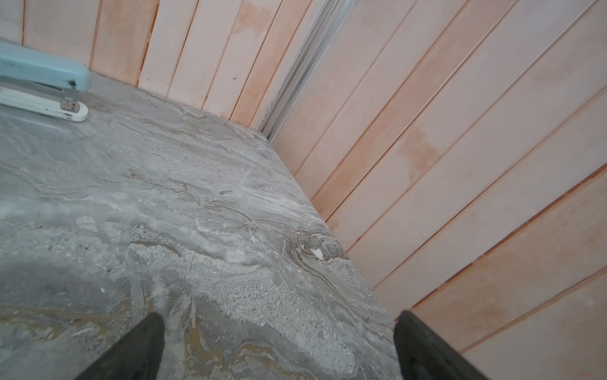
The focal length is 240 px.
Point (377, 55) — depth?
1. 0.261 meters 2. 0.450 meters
2
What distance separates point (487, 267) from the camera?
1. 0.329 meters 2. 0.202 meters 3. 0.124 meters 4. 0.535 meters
1
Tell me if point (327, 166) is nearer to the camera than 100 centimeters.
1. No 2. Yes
2
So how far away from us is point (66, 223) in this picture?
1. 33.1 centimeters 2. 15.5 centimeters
2
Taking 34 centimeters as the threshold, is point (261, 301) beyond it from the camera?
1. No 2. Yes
1
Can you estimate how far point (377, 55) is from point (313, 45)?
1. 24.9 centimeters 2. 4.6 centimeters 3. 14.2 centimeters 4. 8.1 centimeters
3
